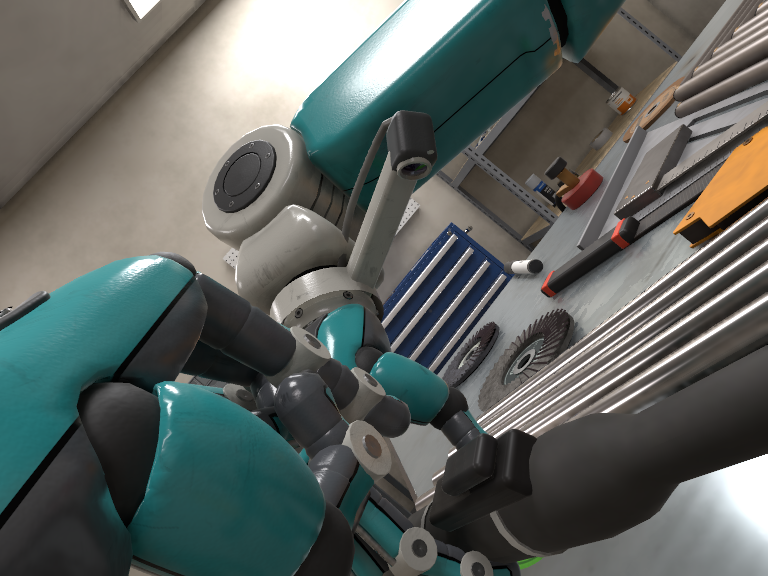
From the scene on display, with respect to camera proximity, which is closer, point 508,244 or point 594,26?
point 594,26

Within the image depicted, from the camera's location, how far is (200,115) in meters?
2.627

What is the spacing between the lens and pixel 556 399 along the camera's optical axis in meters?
0.280

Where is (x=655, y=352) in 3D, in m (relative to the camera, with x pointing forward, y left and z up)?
(0.227, -0.127, -0.030)

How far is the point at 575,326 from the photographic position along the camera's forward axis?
36.9cm

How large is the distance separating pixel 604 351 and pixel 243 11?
304.6 cm

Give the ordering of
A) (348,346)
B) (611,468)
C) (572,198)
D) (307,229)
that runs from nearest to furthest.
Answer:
1. (611,468)
2. (348,346)
3. (307,229)
4. (572,198)

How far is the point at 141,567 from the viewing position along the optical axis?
0.053 m

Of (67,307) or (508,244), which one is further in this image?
(508,244)

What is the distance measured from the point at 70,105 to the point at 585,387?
2887mm

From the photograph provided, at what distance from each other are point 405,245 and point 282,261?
247.5 centimetres

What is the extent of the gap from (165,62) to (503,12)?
2978 millimetres

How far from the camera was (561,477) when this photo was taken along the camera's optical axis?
0.317ft

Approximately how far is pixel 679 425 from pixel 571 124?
3073 millimetres

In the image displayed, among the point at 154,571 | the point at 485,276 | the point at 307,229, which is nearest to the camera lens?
the point at 154,571

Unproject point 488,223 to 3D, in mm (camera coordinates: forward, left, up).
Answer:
(2697, -582, 359)

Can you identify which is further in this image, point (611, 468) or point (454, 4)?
point (454, 4)

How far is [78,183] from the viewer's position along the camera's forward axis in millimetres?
2533

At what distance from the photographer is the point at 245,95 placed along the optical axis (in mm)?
2660

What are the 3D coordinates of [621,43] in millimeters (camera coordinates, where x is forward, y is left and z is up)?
(2887, -1415, 1457)

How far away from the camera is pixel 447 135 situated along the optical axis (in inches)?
8.15

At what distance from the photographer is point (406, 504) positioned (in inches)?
98.29

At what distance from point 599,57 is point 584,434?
3336 millimetres
